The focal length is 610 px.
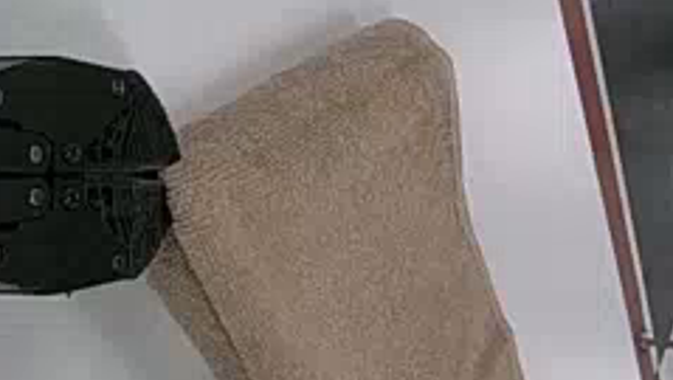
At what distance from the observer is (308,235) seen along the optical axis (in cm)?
24.6

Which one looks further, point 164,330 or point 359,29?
point 359,29

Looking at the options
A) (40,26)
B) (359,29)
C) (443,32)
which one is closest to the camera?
(40,26)

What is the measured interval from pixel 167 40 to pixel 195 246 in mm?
79

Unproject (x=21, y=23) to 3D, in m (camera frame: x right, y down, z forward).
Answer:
(-0.097, -0.051, 0.193)

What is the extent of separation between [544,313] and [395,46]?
0.272 m

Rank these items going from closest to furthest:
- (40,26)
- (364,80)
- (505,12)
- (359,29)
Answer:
(40,26), (364,80), (359,29), (505,12)

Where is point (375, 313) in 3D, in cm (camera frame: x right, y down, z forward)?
(1.8, 5.6, 27.8)

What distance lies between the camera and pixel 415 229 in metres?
0.298

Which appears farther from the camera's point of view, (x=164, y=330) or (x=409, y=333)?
(x=409, y=333)

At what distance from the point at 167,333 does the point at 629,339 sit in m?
0.522

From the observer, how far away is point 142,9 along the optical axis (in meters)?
0.223

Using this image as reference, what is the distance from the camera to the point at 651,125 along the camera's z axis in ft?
11.759

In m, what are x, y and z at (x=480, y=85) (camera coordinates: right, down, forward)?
(0.096, -0.069, 0.399)

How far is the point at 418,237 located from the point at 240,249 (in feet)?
0.359

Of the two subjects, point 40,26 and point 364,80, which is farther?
point 364,80

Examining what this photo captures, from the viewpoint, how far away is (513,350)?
378 millimetres

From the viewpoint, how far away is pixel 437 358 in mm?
315

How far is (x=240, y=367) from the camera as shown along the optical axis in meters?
0.237

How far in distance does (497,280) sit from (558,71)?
200 millimetres

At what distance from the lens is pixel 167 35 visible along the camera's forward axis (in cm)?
23.0

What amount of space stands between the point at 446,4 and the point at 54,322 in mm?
282

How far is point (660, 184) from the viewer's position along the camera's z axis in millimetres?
3650
